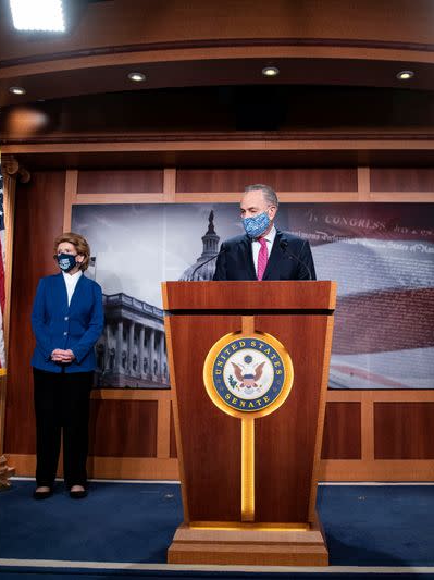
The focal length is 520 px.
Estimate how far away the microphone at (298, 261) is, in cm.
230.9
